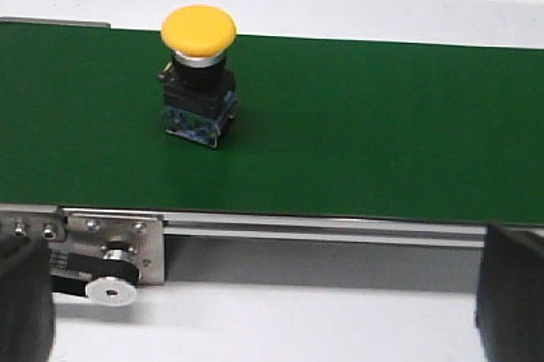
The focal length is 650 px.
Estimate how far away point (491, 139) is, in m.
0.389
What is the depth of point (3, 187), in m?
0.344
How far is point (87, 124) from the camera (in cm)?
37.8
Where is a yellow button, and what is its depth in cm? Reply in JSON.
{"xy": [199, 30], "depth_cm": 32.3}
